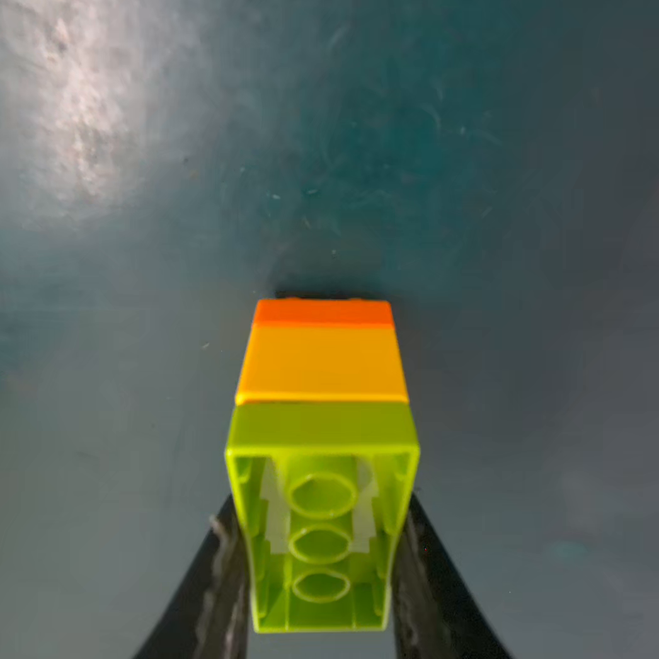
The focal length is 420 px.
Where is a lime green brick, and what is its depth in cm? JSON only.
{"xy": [323, 462], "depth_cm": 7.7}
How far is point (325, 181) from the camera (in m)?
0.096
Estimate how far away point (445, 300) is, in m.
0.112
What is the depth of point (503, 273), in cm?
10.8
